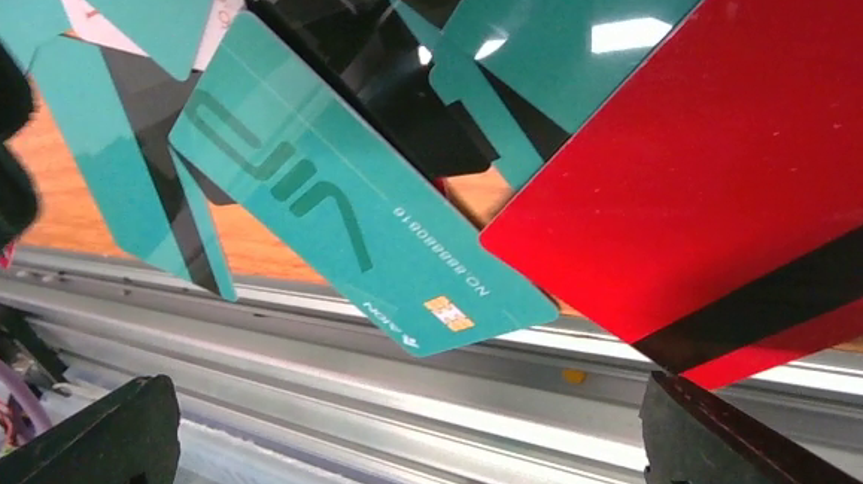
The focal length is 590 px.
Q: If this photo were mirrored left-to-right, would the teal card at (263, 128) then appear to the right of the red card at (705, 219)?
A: Yes.
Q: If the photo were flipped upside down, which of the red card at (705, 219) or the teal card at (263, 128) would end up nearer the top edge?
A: The red card.
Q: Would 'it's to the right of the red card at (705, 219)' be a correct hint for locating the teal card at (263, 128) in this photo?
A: No.
